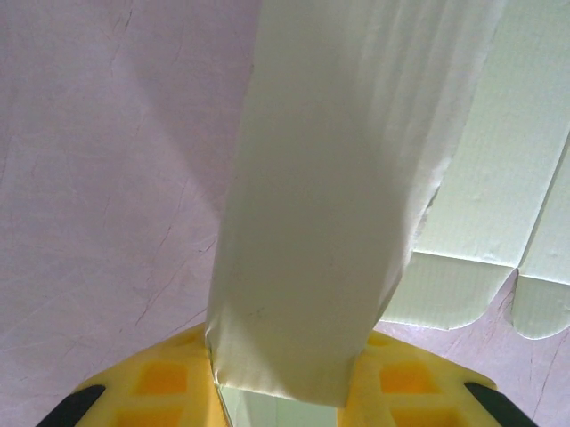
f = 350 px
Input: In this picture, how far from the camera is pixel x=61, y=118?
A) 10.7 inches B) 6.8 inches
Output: B
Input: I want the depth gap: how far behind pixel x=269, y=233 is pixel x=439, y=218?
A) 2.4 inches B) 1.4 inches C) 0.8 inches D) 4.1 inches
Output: D
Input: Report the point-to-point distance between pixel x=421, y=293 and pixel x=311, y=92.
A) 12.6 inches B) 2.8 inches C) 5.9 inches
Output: C
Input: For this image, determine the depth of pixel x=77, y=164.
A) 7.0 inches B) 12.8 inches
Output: A
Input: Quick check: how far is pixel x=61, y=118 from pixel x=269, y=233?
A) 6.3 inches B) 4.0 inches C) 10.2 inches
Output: A
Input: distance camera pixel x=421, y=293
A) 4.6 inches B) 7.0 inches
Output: B
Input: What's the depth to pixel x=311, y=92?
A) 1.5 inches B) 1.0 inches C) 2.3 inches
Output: C
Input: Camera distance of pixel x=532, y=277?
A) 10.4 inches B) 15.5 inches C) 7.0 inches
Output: C
